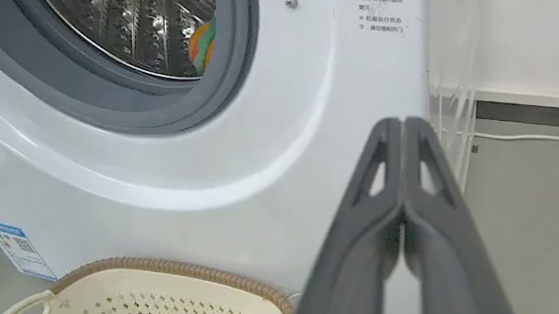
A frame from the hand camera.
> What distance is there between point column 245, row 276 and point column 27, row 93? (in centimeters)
approx. 29.6 centimeters
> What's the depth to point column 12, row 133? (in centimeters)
approx. 59.8 centimeters
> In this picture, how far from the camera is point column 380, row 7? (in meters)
approx. 0.293 meters
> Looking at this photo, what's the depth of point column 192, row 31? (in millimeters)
approx. 629 millimeters
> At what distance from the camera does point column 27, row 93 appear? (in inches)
approx. 21.9 inches
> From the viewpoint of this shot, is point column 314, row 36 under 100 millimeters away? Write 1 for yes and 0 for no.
0
